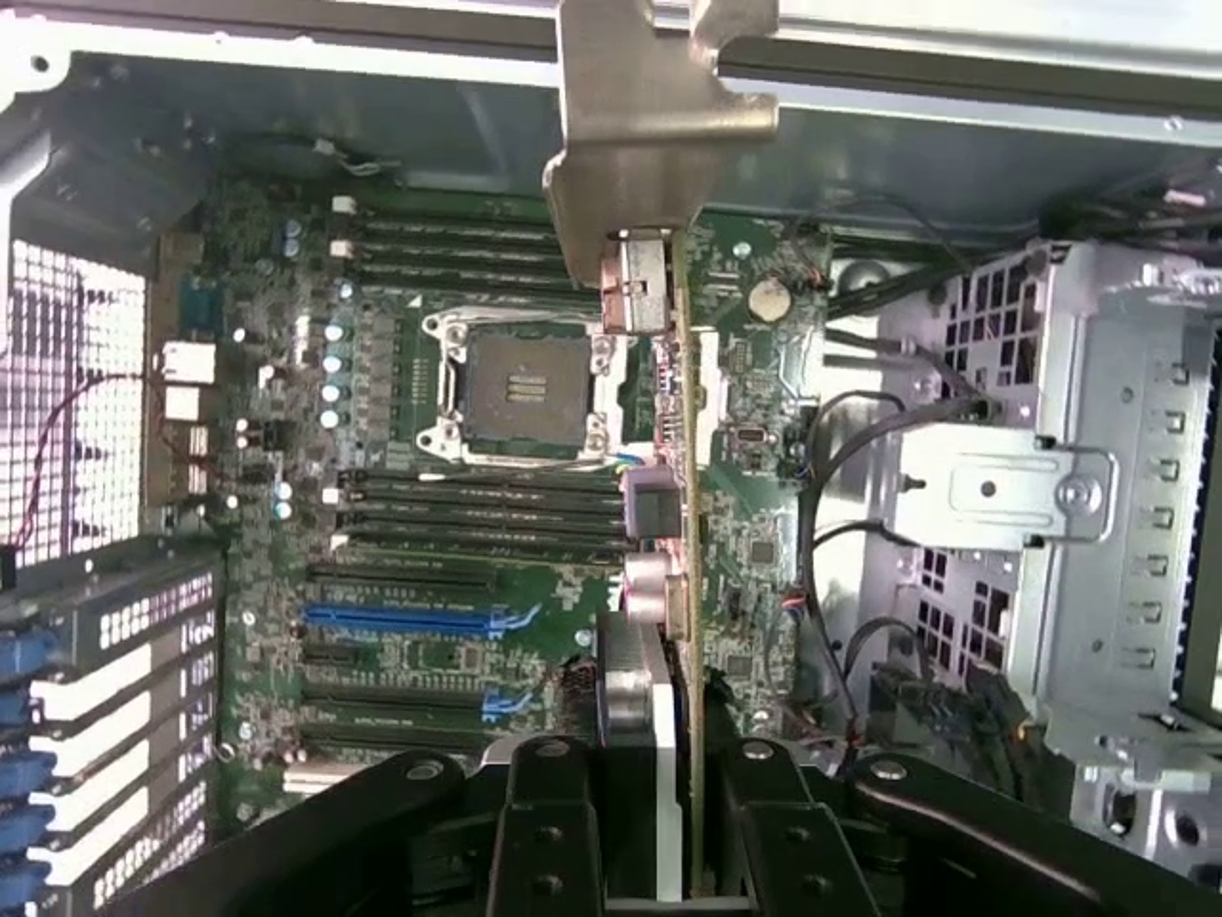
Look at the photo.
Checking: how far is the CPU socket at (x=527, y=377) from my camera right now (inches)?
Depth: 14.2 in.
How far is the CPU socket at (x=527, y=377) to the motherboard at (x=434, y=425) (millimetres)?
Around 51 mm, point to point.
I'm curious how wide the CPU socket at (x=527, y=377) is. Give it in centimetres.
Close to 8.5 cm.
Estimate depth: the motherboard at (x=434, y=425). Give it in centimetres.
Around 36.3 cm.
